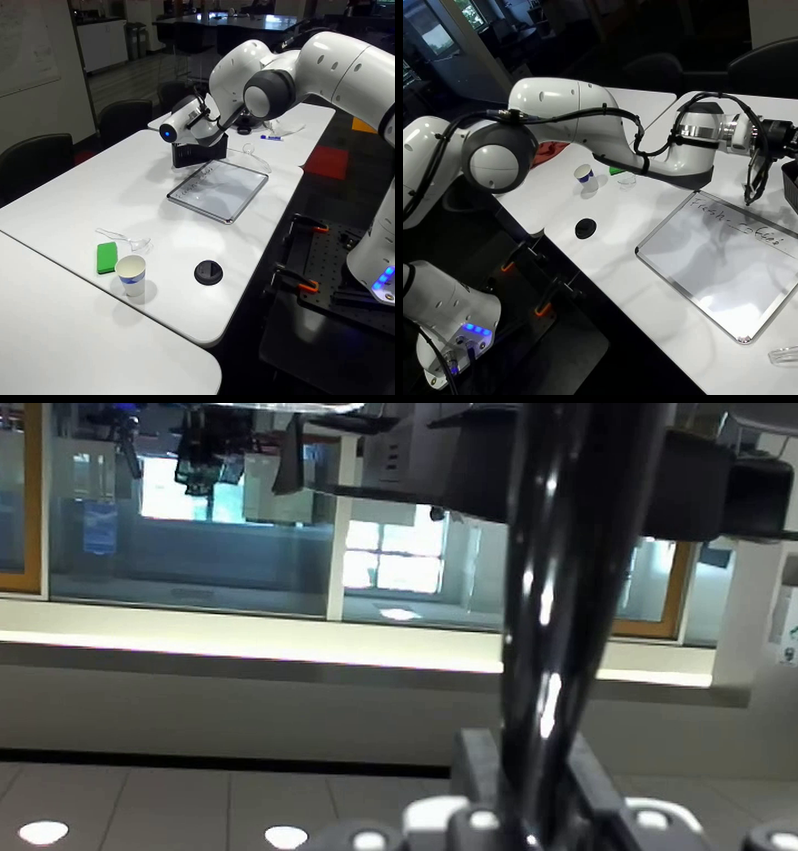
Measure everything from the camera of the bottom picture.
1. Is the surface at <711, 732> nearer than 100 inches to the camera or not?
No
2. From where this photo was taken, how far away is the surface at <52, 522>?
I'd estimate 6014 millimeters.
